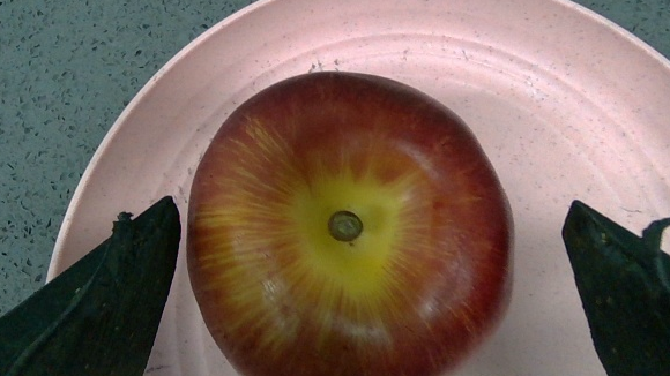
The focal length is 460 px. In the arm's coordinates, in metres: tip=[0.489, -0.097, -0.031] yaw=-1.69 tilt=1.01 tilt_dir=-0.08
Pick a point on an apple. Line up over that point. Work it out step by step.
Apple: pixel (348, 299)
Going straight down, the gripper lands at: (370, 215)
Offset right in the picture ~ -0.006 m
Offset up in the picture ~ -0.019 m
Picture right, in the arm's axes = (cos(yaw), sin(yaw)) = (cos(-1.69), sin(-1.69)) = (-0.119, -0.993)
Picture up, in the arm's axes = (-sin(yaw), cos(yaw)) = (0.993, -0.119)
Move = offset right * picture right + offset up * picture up = -0.006 * (-0.119, -0.993) + (-0.019) * (0.993, -0.119) = (-0.018, 0.008) m
Target = tip + move = (0.489, -0.097) + (-0.018, 0.008) = (0.471, -0.089) m
Length of the move = sqrt((-0.018)**2 + 0.008**2) = 0.01970 m
Lined up to begin with (within 0.02 m)? 0.01970 < 0.02, so yes
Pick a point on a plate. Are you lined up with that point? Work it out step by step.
Plate: pixel (510, 68)
Going straight down, the gripper lands at: (370, 215)
Offset right in the picture ~ 0.055 m
Offset up in the picture ~ 0.070 m
Picture right, in the arm's axes = (cos(yaw), sin(yaw)) = (cos(-1.69), sin(-1.69)) = (-0.119, -0.993)
Picture up, in the arm's axes = (-sin(yaw), cos(yaw)) = (0.993, -0.119)
Move = offset right * picture right + offset up * picture up = 0.055 * (-0.119, -0.993) + 0.070 * (0.993, -0.119) = (0.063, -0.063) m
Target = tip + move = (0.489, -0.097) + (0.063, -0.063) = (0.552, -0.160) m
Length of the move = sqrt(0.063**2 + (-0.063)**2) = 0.089 m
Lined up (within 0.02 m)? 0.089 >= 0.02, so no
